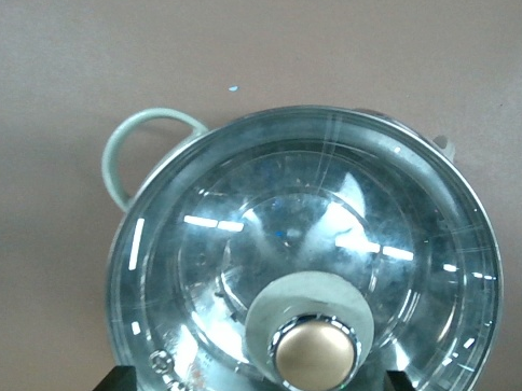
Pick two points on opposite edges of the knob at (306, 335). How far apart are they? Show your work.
Real span ≈ 6.0 cm
Endpoints: (281, 385), (336, 276)
Span in the image = √((336 - 281)² + (385 - 276)²) = 122 px
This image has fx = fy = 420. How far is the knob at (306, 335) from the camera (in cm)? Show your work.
Distance from the camera = focal length · real span / span in the image = 420 · 6.0 / 122 = 20.7 cm
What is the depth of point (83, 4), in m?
0.339
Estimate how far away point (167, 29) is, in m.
0.345
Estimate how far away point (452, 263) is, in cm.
27.1
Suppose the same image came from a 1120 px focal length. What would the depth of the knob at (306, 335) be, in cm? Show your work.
Distance from the camera = focal length · real span / span in the image = 1120 · 6.0 / 122 = 55.1 cm
